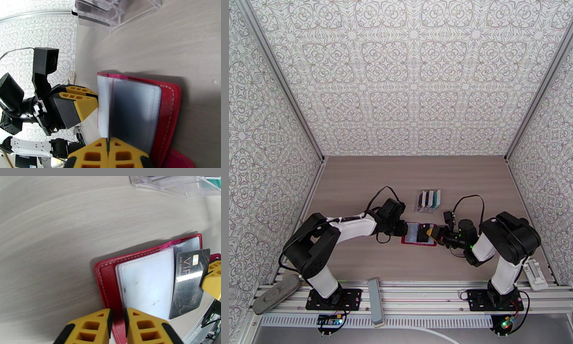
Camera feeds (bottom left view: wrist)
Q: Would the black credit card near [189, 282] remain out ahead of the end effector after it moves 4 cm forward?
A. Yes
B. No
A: B
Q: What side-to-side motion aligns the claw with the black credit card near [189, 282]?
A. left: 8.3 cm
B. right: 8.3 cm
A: B
